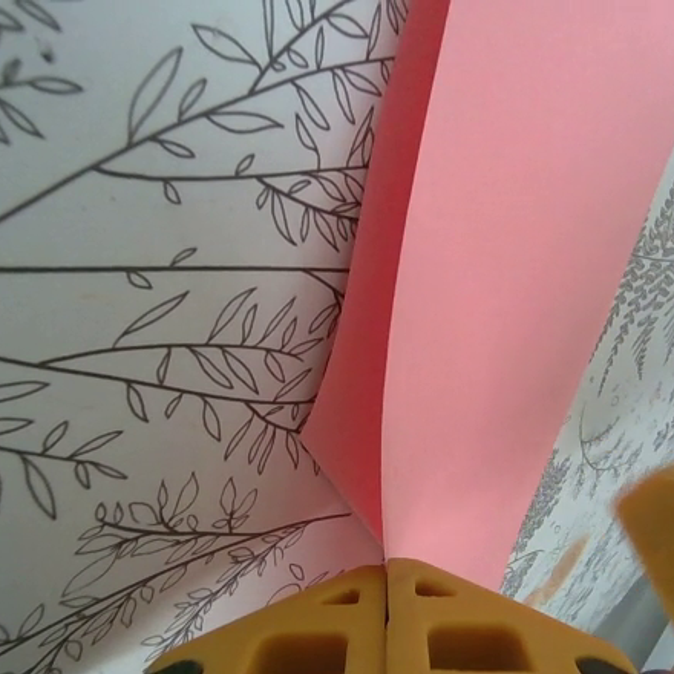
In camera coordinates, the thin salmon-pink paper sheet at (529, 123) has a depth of 3.9 inches.
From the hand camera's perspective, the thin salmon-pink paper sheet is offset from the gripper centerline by 2.6 inches up.
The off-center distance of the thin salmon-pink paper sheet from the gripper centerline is 0.9 inches to the right.
